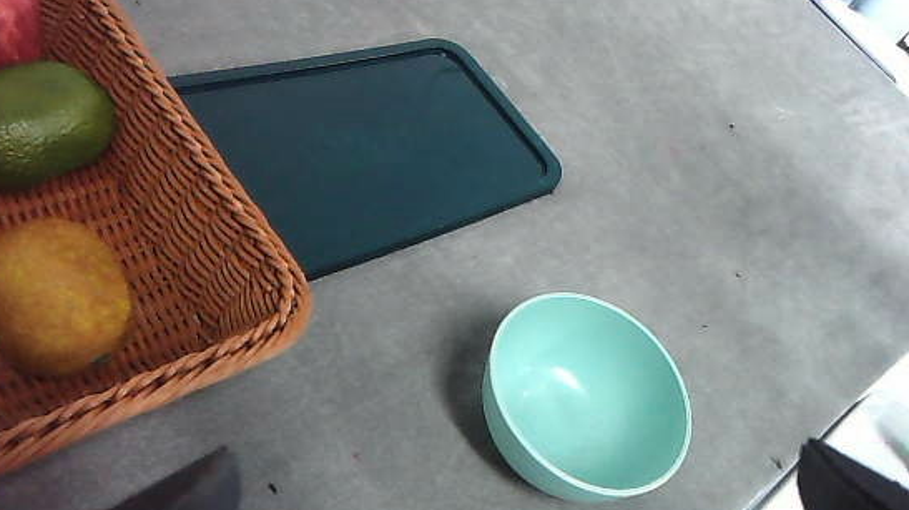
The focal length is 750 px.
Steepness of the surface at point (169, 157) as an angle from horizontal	65°
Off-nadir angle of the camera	43°
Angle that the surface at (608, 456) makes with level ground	41°
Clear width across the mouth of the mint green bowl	4.4 in
